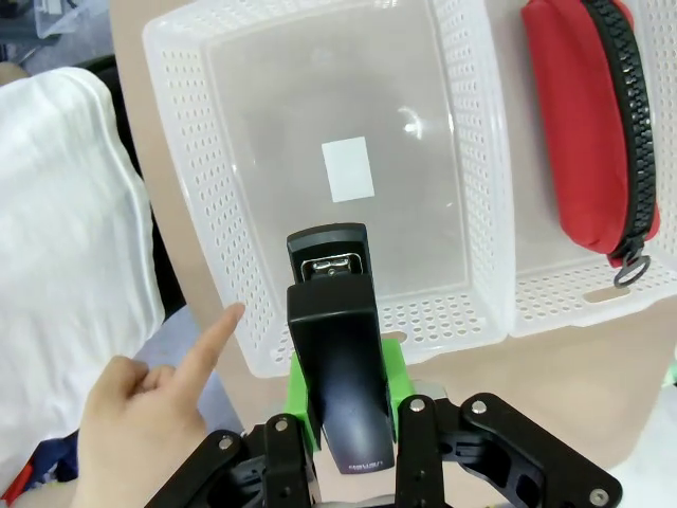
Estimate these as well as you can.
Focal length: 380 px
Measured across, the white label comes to 3 centimetres.
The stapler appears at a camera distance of 11 centimetres.
